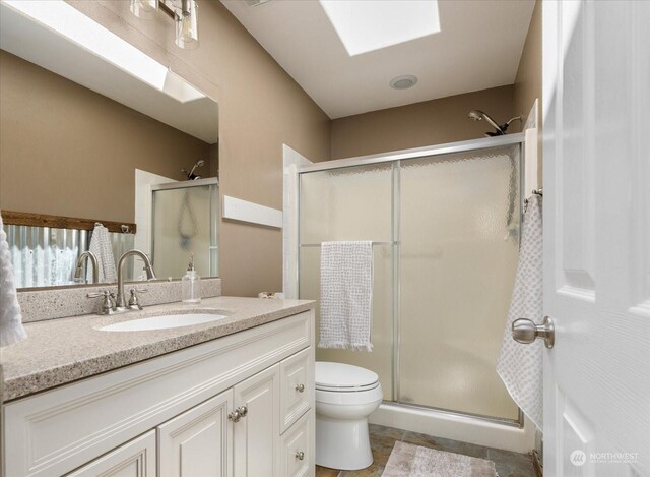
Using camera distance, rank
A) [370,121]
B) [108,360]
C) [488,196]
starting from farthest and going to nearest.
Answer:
[370,121] > [488,196] > [108,360]

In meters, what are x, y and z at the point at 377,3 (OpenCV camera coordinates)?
(0.29, -1.30, 1.89)

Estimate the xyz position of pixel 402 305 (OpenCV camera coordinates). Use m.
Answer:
(0.51, 0.44, 2.23)

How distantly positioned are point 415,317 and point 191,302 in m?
1.38

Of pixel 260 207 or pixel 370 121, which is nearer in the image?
pixel 260 207

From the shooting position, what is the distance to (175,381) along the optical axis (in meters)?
0.82

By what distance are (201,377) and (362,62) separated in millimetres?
2241

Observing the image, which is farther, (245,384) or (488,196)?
(488,196)

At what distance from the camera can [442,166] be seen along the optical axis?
84.7 inches

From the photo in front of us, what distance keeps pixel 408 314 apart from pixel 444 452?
765mm

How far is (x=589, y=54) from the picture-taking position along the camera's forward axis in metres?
0.51

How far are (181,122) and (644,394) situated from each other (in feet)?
5.81

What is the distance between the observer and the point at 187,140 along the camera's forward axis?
5.41ft

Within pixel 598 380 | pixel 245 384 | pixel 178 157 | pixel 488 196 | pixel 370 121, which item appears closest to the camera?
pixel 598 380

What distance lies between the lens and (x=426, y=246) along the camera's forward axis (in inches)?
85.7

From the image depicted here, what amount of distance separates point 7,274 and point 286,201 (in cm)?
199

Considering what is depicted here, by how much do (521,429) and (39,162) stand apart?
2.52 metres

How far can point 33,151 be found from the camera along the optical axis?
1073 mm

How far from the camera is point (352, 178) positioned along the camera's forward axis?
7.89ft

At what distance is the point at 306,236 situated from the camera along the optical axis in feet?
8.26

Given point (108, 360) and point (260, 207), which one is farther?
point (260, 207)

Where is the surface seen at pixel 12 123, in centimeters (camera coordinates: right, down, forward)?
(-94, -35, 103)

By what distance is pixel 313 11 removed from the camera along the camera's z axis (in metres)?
1.89
